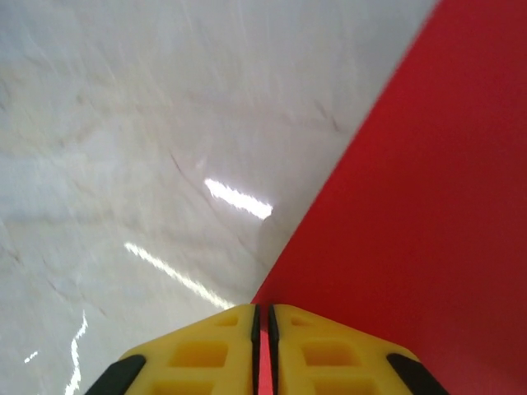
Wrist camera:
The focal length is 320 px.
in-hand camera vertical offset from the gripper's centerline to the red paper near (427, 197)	4.3 centimeters up.
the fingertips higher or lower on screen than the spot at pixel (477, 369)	Higher.
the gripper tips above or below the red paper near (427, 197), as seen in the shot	Below.
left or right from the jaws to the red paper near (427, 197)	Right.
